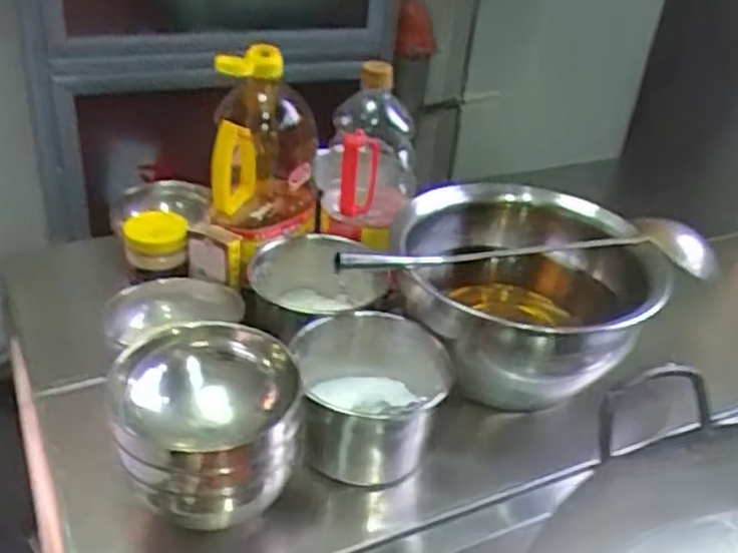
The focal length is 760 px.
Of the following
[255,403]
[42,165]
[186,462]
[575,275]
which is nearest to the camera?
[186,462]

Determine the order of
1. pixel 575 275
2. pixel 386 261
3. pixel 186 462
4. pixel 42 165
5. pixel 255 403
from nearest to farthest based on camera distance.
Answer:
1. pixel 186 462
2. pixel 255 403
3. pixel 386 261
4. pixel 575 275
5. pixel 42 165

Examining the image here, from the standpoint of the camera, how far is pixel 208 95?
98.8 cm

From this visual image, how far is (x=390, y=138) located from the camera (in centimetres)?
82.9

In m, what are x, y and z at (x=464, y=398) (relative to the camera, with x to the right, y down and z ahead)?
(0.100, 0.128, 0.798)

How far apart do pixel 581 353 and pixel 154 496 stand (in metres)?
0.401

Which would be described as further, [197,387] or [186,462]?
[197,387]

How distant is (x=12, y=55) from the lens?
119.6 cm

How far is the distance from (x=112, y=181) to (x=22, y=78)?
0.805ft

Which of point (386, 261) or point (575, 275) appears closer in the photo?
point (386, 261)

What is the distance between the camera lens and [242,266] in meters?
0.829

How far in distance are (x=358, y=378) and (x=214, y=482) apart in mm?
235

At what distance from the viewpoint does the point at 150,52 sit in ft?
3.700

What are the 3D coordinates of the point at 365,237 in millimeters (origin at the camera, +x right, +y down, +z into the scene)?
(-4, -44, 867)

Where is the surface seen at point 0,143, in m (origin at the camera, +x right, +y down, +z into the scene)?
(-0.607, -0.219, 1.256)

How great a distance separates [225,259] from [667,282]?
460 mm

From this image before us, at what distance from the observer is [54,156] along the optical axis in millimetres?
1266

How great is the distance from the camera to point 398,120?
2.597 ft

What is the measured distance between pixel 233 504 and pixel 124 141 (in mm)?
856

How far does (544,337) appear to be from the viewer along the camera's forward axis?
27.80 inches

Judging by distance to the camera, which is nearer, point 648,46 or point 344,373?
point 344,373

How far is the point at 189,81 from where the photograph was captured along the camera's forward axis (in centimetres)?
103.0

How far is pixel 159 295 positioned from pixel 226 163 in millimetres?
162
